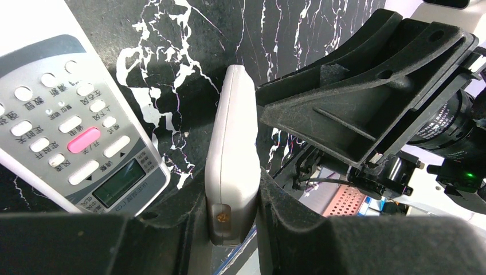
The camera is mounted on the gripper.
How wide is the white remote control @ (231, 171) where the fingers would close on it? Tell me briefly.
Just about 2.0 cm.
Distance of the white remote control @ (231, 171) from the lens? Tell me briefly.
9.0 cm or so.
